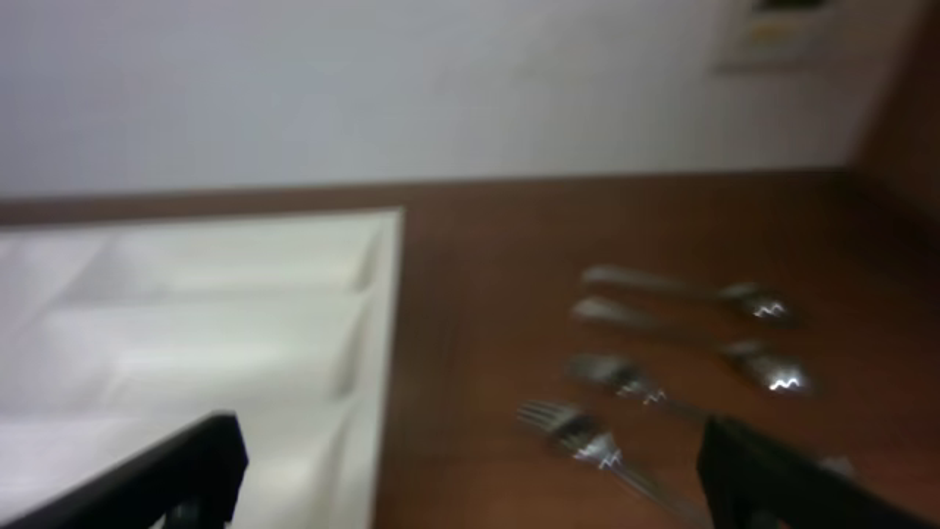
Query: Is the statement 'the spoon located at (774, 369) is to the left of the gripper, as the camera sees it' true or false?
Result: false
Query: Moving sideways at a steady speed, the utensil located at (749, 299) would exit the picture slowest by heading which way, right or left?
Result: left
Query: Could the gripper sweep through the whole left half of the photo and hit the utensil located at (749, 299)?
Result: no
